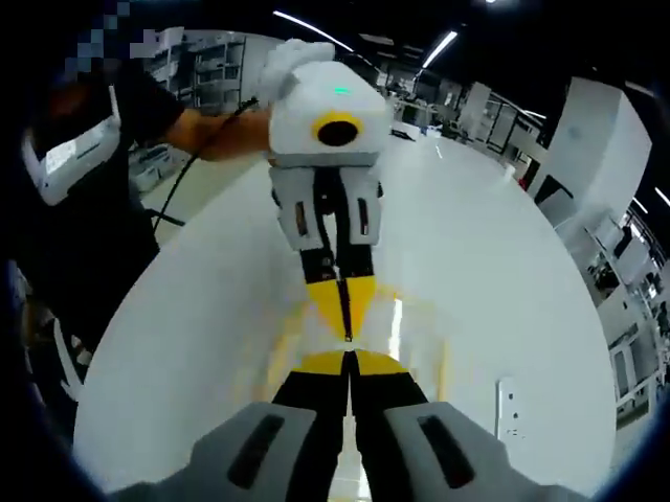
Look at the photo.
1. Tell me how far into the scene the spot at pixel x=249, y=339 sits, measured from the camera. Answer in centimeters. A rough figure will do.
22
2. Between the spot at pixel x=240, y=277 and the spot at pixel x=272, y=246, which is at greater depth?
spot at pixel x=272, y=246
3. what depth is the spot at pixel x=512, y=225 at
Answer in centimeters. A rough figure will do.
58
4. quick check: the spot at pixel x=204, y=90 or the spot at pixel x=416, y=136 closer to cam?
spot at pixel x=416, y=136
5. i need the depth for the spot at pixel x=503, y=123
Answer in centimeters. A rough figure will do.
299
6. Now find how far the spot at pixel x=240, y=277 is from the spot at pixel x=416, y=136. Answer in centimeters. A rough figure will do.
118
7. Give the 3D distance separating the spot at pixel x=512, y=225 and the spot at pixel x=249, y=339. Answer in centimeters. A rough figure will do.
77
